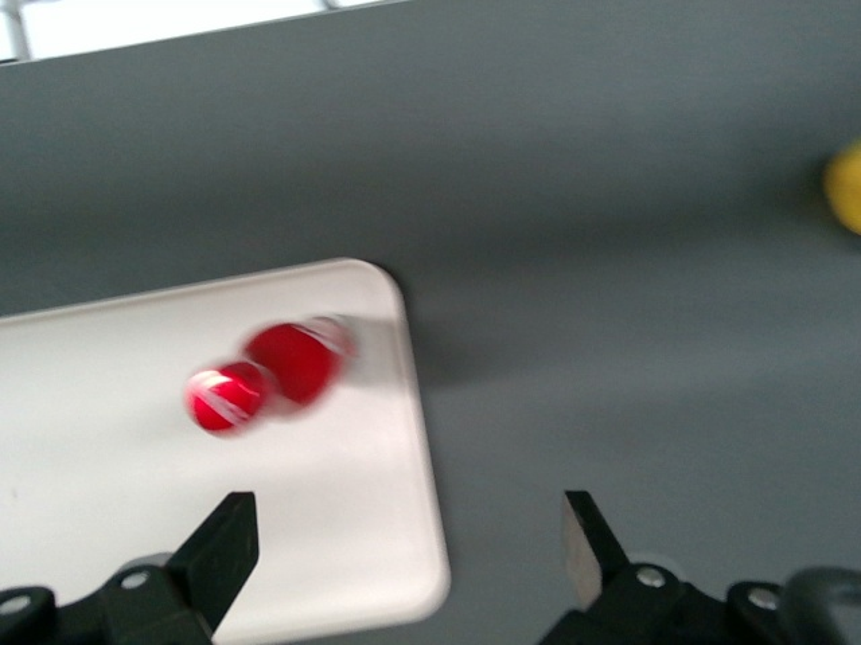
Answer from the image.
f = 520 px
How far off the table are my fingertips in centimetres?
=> About 22.6 centimeters
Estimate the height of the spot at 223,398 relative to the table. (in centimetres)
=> About 13.9 centimeters
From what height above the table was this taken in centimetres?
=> About 37.8 centimeters
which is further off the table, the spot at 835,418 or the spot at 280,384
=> The spot at 280,384
